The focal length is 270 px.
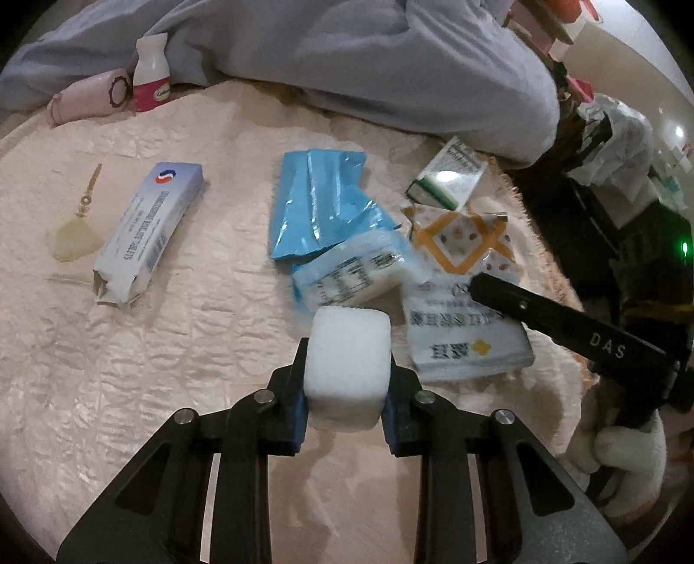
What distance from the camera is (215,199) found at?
0.609 ft

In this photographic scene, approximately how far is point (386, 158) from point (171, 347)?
25.9 cm

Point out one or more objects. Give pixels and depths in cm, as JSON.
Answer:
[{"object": "blue bag", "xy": [319, 203], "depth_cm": 18.3}, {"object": "white foam block", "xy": [347, 362], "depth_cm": 9.0}, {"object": "pink bedspread", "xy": [173, 347], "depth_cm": 12.9}]

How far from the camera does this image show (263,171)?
0.214 meters

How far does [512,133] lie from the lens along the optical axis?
239 mm

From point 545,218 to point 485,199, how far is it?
1323mm

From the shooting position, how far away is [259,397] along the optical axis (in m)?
0.077

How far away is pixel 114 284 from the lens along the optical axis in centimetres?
11.5

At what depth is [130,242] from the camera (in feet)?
0.427

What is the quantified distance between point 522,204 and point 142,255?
1.310ft

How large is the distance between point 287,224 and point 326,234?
28 mm

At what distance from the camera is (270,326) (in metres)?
0.156

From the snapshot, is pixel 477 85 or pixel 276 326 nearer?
pixel 276 326

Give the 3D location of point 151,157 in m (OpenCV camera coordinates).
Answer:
(-0.177, -0.116, 0.179)

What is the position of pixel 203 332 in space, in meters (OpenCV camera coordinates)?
(-0.082, 0.029, 0.140)

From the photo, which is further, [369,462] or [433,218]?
[433,218]

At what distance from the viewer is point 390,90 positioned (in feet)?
0.706

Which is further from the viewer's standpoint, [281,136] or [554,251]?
[554,251]
